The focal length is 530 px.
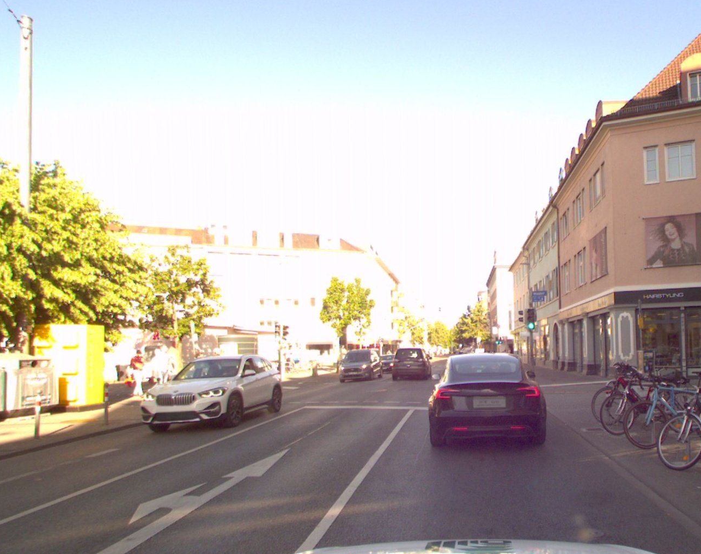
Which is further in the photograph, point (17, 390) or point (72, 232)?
point (72, 232)

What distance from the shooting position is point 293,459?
300 inches

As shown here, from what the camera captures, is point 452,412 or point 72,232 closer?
point 452,412

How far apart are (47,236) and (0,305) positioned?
3135mm

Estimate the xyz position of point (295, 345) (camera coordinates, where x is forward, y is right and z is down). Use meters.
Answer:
(68.46, -6.15, 8.63)

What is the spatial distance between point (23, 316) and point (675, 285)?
22.1 meters

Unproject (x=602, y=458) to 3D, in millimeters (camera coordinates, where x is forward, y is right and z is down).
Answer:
(6443, 3423, 2432)

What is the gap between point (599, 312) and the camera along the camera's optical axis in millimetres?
23385

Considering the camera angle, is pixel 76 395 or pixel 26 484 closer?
pixel 26 484

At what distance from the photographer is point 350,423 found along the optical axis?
11.1 m

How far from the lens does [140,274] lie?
20.1 meters

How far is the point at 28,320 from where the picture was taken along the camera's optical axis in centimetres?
1613

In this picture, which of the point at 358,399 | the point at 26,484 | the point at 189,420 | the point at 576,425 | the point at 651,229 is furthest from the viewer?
the point at 651,229

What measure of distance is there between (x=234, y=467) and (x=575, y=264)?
2606 centimetres

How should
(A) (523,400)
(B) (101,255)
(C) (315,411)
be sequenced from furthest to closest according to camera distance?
(B) (101,255), (C) (315,411), (A) (523,400)

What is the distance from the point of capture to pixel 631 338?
20172mm

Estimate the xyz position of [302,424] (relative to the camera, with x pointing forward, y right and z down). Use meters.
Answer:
(11.68, -0.96, 3.18)

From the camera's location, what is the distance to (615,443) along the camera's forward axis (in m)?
7.23

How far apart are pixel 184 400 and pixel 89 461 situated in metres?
3.02

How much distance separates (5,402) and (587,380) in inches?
762

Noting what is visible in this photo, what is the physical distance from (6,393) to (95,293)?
15.4 feet

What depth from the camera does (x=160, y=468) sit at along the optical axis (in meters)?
7.67

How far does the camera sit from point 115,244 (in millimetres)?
18688
